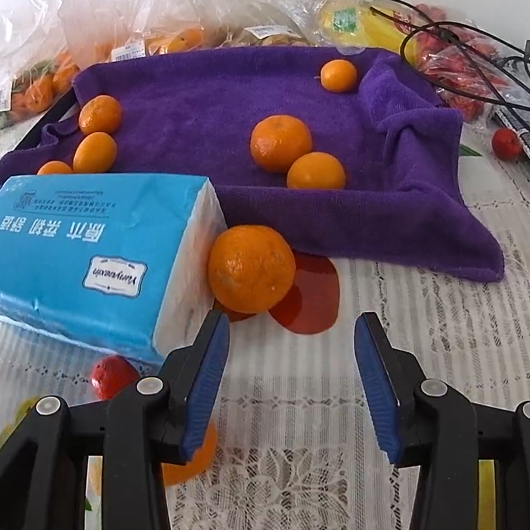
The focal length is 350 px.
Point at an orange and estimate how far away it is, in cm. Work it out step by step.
Pixel: (251, 266)
Edges: (251, 225), (251, 314)
Apparent size = 314 - 225 = 89 px
True size ≈ 4.2 cm
Depth = focal length * true size / apparent size = 350 * 4.2 / 89 = 16.5 cm
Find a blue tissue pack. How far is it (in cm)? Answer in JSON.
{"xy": [97, 261], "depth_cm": 12.9}
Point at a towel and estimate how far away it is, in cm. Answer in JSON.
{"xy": [194, 108], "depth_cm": 30.1}
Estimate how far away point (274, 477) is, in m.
0.126
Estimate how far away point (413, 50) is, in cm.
30.3
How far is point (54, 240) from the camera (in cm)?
13.6
